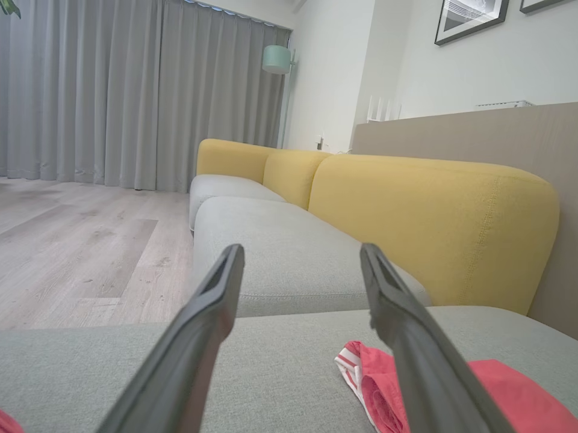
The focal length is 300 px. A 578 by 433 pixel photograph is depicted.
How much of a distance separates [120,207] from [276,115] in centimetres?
205.8

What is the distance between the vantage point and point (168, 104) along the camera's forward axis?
3268 mm

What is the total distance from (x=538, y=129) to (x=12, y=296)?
5.943ft

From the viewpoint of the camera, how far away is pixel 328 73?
7.750 feet

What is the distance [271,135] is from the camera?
12.015 ft

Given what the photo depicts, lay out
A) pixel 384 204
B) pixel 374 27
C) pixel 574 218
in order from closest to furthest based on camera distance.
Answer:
pixel 574 218 < pixel 384 204 < pixel 374 27

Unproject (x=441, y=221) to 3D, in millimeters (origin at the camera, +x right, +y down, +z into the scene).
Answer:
(418, 14, 785)

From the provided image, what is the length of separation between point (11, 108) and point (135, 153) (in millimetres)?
1162

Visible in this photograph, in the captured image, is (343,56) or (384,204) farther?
(343,56)

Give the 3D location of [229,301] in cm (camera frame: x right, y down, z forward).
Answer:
(-1.6, 2.3, 7.9)

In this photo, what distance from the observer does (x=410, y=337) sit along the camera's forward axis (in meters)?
0.067

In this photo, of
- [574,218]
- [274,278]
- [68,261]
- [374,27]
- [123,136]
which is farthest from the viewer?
[123,136]

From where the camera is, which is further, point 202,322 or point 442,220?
point 442,220

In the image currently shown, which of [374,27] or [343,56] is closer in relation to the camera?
[374,27]

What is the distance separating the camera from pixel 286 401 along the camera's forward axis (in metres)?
0.264

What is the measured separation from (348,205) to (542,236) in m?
0.687

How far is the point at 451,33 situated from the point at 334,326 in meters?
1.743

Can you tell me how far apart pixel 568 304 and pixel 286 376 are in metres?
0.875

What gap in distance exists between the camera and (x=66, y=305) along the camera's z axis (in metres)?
0.999

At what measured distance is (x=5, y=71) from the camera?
2.798m

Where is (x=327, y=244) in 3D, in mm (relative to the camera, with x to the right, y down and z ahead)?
(116, 85, 877)

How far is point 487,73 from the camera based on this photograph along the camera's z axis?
132.7cm

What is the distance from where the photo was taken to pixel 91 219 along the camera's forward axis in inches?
78.80
